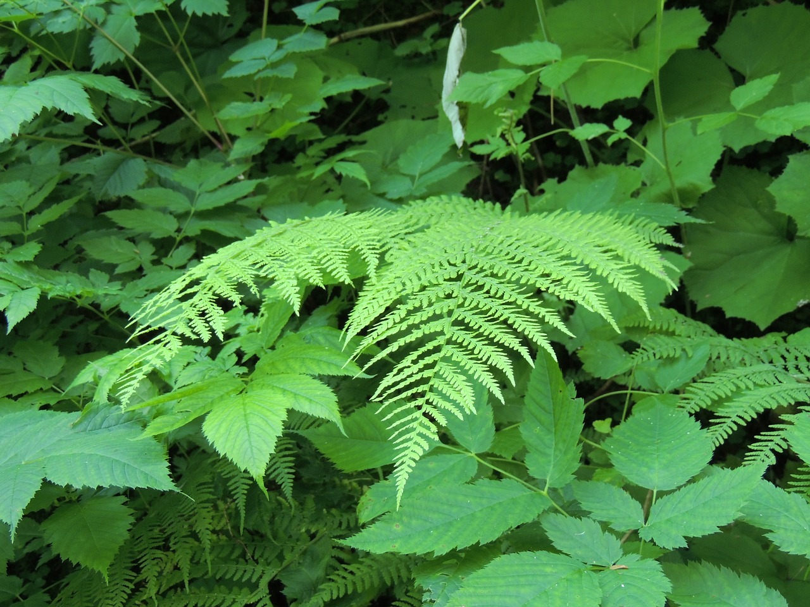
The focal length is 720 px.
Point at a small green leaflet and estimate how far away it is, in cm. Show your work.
Location: (452, 518)
Endpoints: (345, 542), (544, 496)
Size in the image = sqrt((544 - 345)^2 + (542 - 496)^2) = 204 px
Real size: about 10.0 cm
Depth = focal length * real size / size in the image = 720 * 10.0 / 204 = 35.3 cm
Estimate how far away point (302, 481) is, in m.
0.509
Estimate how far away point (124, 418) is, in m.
0.422
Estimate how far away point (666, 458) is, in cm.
35.9
